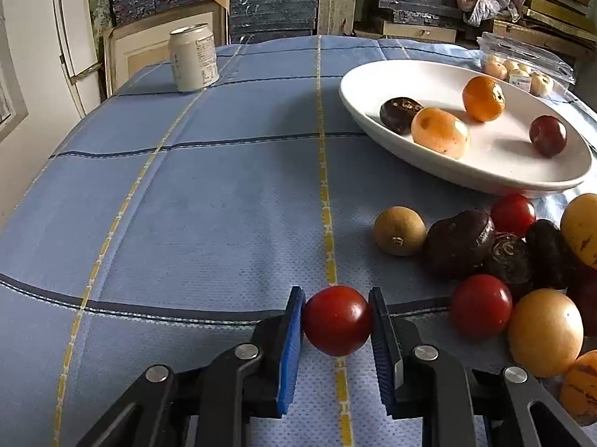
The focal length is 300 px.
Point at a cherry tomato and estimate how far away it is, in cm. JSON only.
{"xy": [337, 319], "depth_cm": 10.7}
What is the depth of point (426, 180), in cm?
21.7
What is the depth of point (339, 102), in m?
0.307
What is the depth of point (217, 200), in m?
0.197
